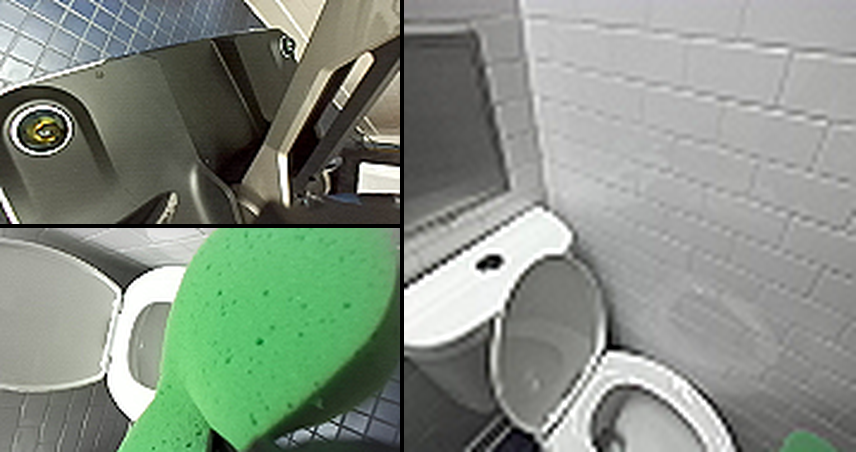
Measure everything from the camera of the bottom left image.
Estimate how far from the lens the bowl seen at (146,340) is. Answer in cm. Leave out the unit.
64.9
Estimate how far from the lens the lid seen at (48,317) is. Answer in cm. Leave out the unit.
55.4
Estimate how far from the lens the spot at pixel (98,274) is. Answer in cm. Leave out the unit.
59.5
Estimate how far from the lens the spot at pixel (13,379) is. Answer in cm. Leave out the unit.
51.2
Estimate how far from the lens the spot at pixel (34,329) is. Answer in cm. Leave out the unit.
53.9
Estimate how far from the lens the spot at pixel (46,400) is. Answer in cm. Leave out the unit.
79.9
